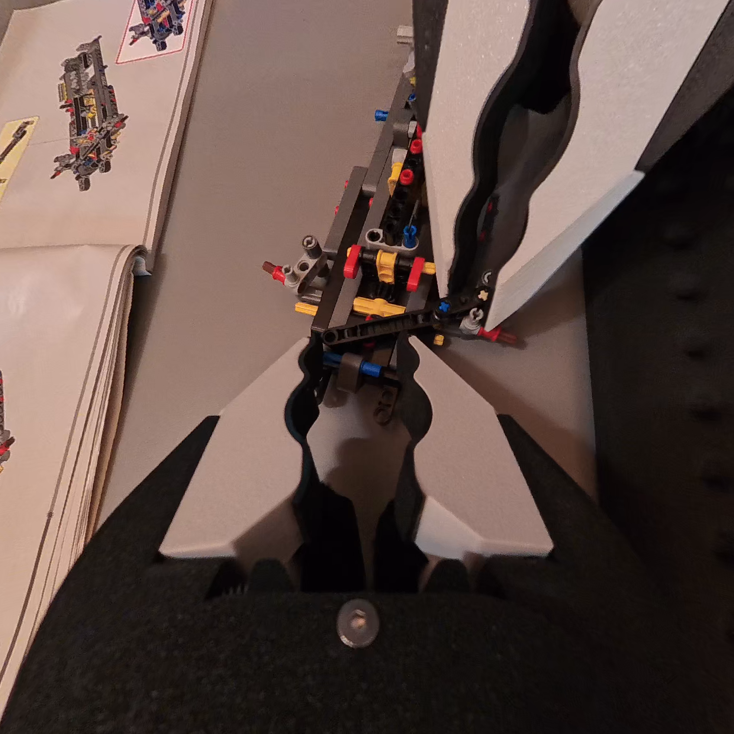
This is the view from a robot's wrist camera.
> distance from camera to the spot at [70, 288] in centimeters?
~19.1 cm
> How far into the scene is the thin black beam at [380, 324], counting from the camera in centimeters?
~14.9 cm
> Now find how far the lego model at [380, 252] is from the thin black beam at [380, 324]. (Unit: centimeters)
~3.0 cm
